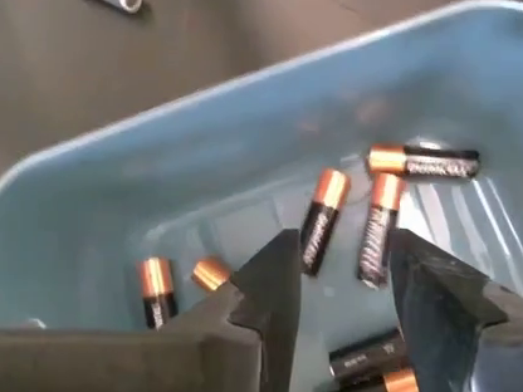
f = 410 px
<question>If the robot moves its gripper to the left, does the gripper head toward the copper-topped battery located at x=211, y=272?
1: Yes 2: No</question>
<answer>1</answer>
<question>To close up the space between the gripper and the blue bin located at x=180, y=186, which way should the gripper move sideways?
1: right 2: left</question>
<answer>2</answer>
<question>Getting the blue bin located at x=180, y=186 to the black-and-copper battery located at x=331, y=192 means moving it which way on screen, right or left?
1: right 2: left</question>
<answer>1</answer>
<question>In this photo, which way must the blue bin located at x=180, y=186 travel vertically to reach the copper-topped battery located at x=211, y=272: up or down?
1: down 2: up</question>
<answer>1</answer>
